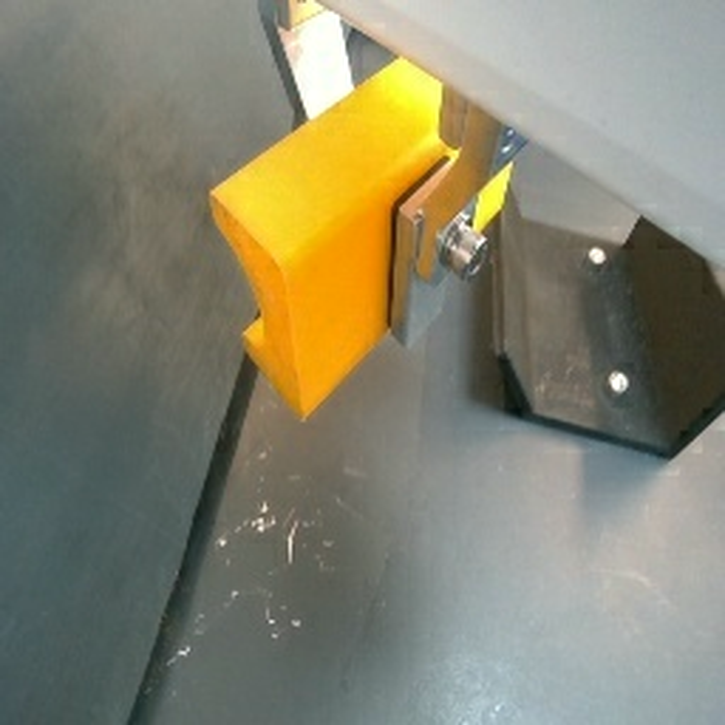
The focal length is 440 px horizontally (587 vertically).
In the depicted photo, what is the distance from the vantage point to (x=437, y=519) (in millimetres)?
202

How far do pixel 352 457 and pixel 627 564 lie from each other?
131 mm

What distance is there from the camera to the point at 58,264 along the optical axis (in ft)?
0.534

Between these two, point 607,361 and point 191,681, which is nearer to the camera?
point 191,681

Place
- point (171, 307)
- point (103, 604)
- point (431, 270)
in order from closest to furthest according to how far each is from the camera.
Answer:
point (431, 270) < point (103, 604) < point (171, 307)

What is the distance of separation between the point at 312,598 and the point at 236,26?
0.254 m

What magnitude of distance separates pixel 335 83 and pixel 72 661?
0.168 m

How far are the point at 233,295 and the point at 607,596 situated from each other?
8.00 inches

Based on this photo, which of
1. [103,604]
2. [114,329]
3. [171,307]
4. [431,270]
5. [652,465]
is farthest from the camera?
[652,465]

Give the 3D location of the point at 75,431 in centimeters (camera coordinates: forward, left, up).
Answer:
(15.5, 9.9, -1.8)

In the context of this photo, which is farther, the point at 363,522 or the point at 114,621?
the point at 363,522

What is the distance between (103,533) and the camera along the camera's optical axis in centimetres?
15.5

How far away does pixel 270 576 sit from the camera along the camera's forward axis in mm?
184

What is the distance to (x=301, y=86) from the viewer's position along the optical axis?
14.9 cm

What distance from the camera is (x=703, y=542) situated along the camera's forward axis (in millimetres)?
209

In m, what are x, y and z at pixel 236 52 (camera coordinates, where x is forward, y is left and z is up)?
(0.267, 0.072, 0.142)

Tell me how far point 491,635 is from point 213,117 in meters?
0.236

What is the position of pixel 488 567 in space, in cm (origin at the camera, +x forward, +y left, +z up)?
(19.4, -5.9, -6.8)

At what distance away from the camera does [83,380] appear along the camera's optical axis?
16.1 cm

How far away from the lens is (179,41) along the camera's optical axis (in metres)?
0.233

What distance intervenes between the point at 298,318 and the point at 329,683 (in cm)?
11.2

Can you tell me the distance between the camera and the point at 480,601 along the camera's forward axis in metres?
0.187

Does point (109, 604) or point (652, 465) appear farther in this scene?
point (652, 465)
